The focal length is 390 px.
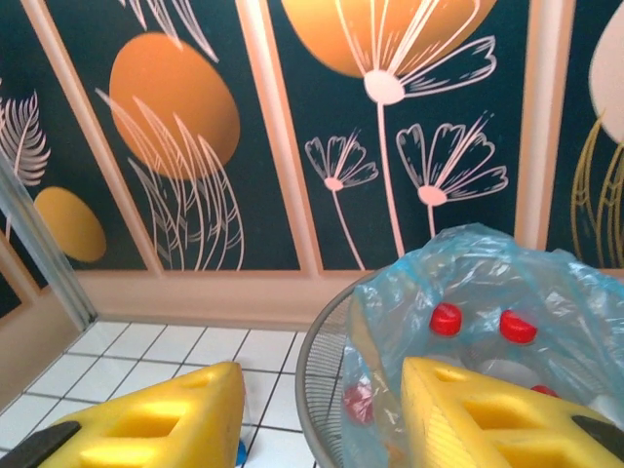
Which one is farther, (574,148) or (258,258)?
(258,258)

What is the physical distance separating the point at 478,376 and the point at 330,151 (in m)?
0.524

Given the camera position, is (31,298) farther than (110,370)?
Yes

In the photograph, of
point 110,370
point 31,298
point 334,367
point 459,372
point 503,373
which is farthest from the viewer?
point 31,298

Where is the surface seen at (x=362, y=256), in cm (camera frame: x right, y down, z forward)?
(8.6, 3.2, 65.9)

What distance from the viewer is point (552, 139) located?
0.490 metres

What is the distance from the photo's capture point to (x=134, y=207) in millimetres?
738

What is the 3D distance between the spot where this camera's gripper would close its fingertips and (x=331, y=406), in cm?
20.7

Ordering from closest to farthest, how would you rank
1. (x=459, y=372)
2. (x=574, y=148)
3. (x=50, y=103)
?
(x=459, y=372) < (x=574, y=148) < (x=50, y=103)

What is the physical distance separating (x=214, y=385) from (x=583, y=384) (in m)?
0.327

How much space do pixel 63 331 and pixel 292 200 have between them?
2.185ft

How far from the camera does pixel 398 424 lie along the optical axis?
241 mm

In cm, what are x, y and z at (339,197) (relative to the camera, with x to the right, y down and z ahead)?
(4.5, -6.4, 61.2)

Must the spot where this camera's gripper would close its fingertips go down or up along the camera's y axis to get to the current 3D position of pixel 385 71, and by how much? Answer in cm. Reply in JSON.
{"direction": "up", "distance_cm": 25.1}

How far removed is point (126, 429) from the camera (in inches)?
2.66

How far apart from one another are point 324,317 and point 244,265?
1.428ft

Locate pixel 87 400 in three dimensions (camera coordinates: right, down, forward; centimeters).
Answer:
(-40.2, 29.0, 68.3)

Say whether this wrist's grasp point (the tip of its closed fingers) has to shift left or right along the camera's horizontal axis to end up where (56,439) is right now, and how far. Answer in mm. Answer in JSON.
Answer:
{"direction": "left", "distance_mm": 42}

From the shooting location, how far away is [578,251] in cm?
55.5

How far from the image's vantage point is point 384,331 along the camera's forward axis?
0.330 metres

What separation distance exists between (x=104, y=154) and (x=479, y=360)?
0.681 metres

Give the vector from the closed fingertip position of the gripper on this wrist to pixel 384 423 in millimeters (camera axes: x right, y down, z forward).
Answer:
(45, 86, 156)

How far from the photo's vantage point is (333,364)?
30.4 centimetres

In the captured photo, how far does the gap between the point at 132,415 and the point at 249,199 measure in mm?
603

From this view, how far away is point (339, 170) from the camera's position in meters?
0.588

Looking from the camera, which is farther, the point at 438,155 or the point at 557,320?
the point at 438,155

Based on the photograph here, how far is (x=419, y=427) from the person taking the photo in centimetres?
7.9
